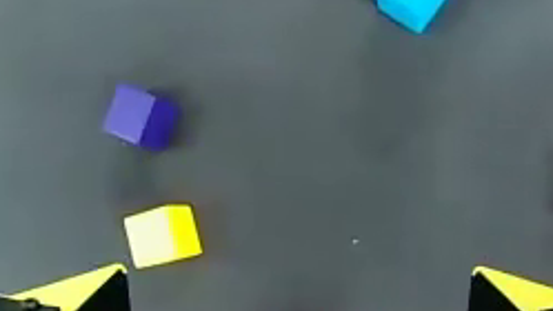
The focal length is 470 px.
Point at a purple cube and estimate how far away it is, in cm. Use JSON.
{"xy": [138, 116], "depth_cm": 26.3}
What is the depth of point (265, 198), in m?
0.263
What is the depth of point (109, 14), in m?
0.320
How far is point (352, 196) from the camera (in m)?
0.251
